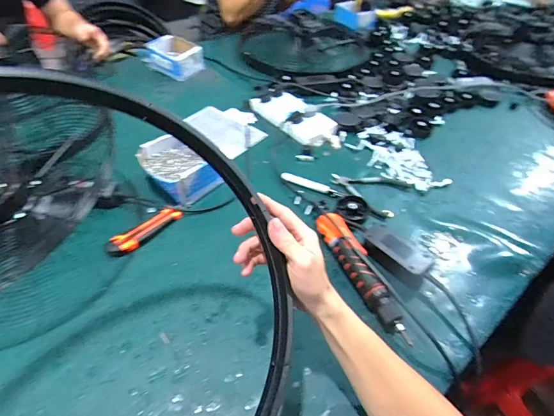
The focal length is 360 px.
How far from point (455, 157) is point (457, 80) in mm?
384

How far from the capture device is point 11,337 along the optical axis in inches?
20.62

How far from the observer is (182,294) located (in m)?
0.593

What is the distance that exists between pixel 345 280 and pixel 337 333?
0.200 meters

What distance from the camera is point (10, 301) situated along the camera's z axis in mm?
560

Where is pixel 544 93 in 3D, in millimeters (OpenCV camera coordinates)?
(786, -337, 1058)

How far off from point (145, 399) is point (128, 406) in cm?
2.1

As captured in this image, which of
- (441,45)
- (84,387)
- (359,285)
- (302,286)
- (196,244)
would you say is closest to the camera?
(302,286)

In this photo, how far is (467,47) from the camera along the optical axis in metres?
1.442

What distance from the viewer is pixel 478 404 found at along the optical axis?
1.107 m

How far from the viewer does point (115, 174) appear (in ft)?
2.459

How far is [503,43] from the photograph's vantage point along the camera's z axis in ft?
3.996

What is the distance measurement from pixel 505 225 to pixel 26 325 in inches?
33.22

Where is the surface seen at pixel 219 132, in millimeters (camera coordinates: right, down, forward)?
(-145, -188, 903)

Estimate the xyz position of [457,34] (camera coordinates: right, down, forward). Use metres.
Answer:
(0.694, -0.667, 1.388)

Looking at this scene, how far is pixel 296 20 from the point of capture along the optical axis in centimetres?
120.9

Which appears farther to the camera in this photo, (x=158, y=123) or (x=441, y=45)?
(x=441, y=45)

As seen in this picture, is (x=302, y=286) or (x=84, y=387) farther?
(x=84, y=387)

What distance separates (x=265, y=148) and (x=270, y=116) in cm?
11.1

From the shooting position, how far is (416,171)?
804 mm

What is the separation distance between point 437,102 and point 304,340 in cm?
80.6

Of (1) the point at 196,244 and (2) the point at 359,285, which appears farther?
(1) the point at 196,244

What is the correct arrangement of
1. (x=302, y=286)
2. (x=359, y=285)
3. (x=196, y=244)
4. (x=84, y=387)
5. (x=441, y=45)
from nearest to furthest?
1. (x=302, y=286)
2. (x=84, y=387)
3. (x=359, y=285)
4. (x=196, y=244)
5. (x=441, y=45)
